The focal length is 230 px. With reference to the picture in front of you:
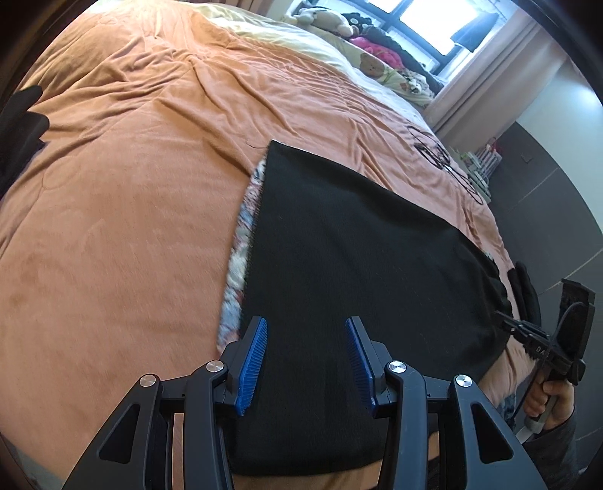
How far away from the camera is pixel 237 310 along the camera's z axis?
149 mm

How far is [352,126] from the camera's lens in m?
0.417

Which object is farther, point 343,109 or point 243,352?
point 343,109

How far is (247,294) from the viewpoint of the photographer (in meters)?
0.157

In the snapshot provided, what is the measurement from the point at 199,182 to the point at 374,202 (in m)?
0.205

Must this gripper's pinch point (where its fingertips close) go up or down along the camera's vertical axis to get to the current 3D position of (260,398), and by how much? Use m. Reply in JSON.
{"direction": "down", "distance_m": 0.048}

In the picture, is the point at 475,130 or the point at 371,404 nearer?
the point at 371,404

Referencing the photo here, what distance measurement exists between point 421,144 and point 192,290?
0.802 m

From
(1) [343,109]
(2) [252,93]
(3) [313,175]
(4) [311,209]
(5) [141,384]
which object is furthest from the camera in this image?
(1) [343,109]

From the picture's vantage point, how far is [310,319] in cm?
16.4

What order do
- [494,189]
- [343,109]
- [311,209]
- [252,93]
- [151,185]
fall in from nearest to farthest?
[151,185], [311,209], [252,93], [343,109], [494,189]

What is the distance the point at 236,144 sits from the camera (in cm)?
23.0

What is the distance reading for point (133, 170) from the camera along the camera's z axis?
0.548 feet

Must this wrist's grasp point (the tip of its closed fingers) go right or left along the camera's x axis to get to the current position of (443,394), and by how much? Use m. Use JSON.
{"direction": "right", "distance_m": 0.049}

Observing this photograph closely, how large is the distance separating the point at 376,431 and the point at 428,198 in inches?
18.35

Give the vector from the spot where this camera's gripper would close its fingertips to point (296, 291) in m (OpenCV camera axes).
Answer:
(-0.005, -0.012, 0.042)

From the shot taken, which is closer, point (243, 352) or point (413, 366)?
point (243, 352)

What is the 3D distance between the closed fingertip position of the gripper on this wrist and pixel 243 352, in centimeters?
5.0

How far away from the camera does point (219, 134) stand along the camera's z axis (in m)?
0.229

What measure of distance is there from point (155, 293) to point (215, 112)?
0.273m

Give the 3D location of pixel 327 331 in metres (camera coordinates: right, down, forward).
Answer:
(0.017, 0.051, 0.164)

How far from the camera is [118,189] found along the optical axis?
0.151 m

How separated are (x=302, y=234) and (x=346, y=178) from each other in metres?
0.121

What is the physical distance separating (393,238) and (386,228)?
15 mm

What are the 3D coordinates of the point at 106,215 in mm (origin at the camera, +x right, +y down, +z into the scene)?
(-158, -36, 136)

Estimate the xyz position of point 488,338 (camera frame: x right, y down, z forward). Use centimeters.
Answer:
(27.8, 11.6, 25.5)

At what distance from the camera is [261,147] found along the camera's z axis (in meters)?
0.265
